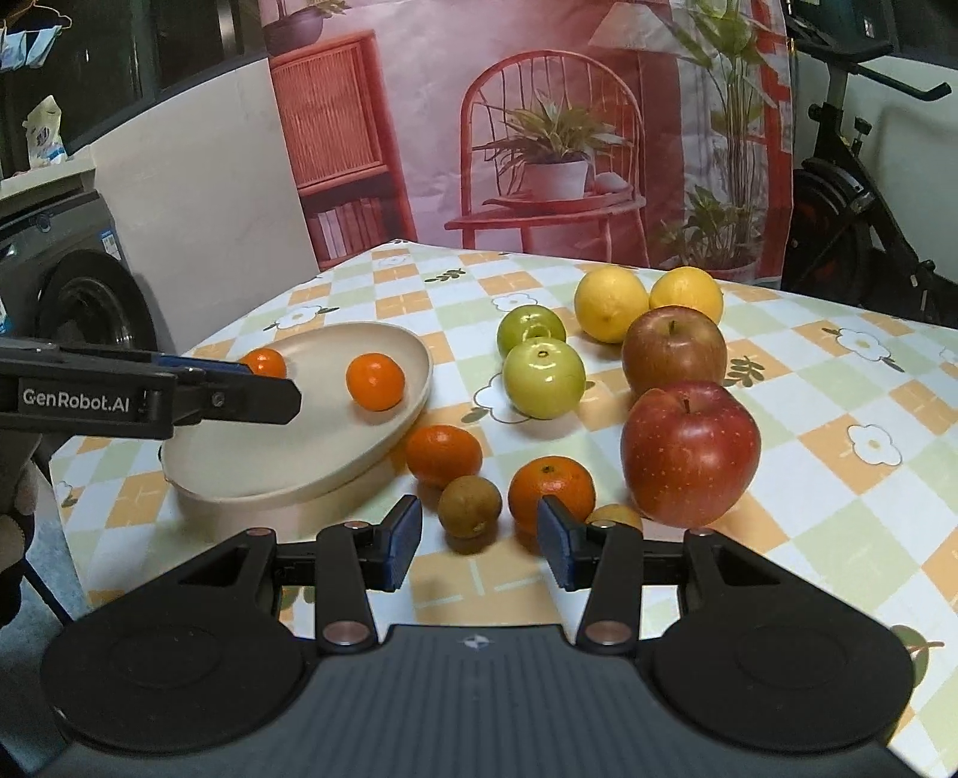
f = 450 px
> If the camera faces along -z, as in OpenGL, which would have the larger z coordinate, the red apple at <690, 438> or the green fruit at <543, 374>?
the red apple
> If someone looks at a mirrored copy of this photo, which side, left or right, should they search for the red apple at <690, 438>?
left
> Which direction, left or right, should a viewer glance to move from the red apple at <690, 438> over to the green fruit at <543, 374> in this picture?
left
